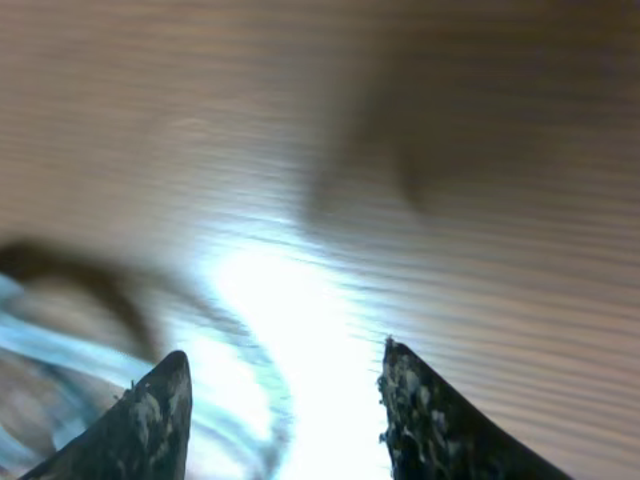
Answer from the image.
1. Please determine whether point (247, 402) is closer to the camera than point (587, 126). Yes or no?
No
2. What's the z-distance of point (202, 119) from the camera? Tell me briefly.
The camera is 14.1 centimeters from point (202, 119).
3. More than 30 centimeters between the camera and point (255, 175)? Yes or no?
No
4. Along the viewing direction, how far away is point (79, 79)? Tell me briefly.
Looks like 14.2 centimeters.
